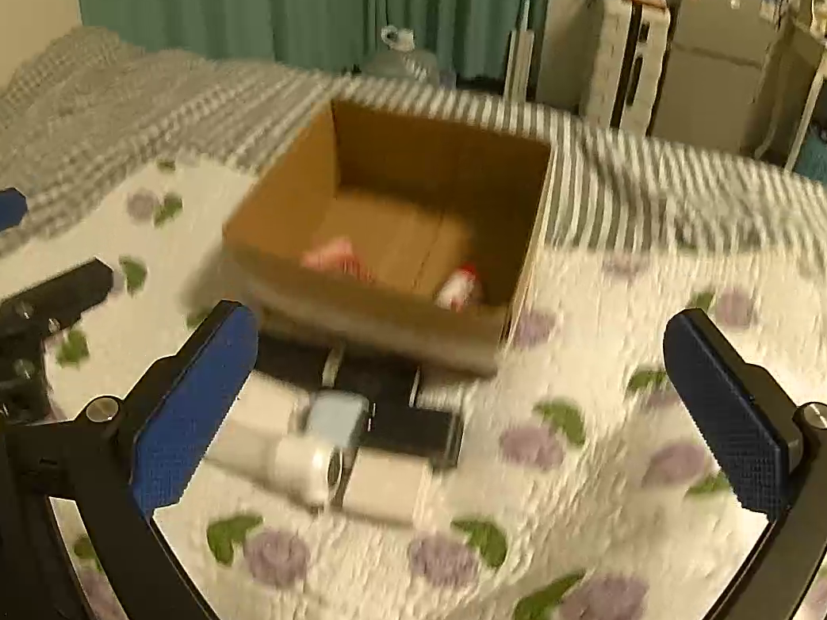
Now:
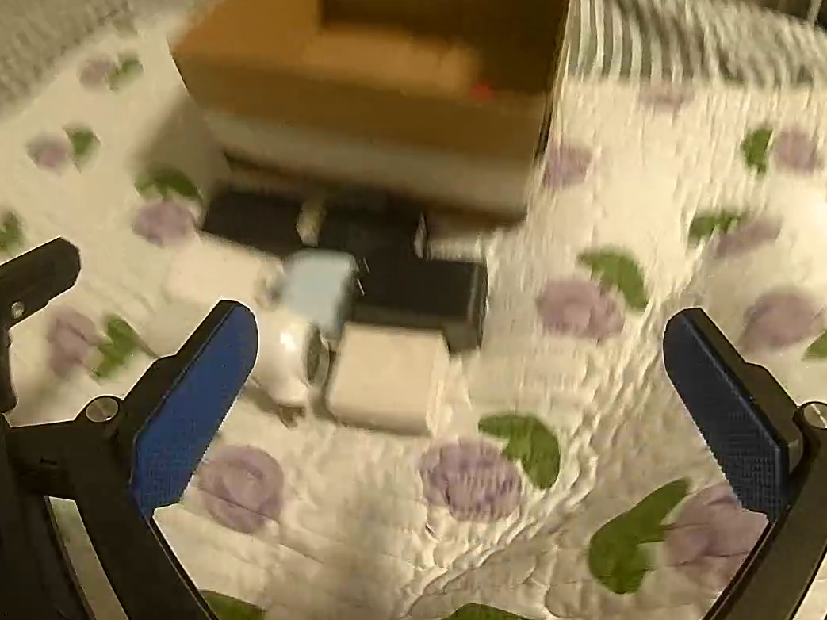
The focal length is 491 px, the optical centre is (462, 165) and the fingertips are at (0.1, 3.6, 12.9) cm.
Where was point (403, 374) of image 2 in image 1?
[398, 486]
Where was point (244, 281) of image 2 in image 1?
[279, 411]
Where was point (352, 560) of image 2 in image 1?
[355, 609]
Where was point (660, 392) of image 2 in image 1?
[583, 509]
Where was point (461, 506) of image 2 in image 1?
[434, 577]
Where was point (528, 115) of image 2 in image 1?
[493, 319]
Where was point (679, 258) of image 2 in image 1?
[616, 408]
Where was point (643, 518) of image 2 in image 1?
[551, 592]
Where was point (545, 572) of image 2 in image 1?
out of view
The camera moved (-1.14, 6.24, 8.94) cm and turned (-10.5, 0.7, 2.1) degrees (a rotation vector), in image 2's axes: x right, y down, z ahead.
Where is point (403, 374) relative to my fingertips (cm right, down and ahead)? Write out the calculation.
Match in image 1: (398, 486)
Lens distortion: too large to triangulate
Depth ≈ 21.7 cm
Right of the camera ≈ -2.8 cm
Down from the camera ≈ 9.9 cm
From the fingertips = (right, down, depth) − fingertips = (-2.8, 9.9, 21.7) − (0.1, 3.6, 12.9) = (-2.9, 6.3, 8.8) cm
Between the fingers? no
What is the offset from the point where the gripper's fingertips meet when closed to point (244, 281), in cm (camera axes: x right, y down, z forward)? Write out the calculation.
Match in image 1: (279, 411)
Lens distortion: too large to triangulate
Depth ≈ 25.4 cm
Right of the camera ≈ -12.4 cm
Down from the camera ≈ 6.6 cm
From the fingertips = (right, down, depth) − fingertips = (-12.4, 6.6, 25.4) − (0.1, 3.6, 12.9) = (-12.5, 3.0, 12.5) cm
Between the fingers? no
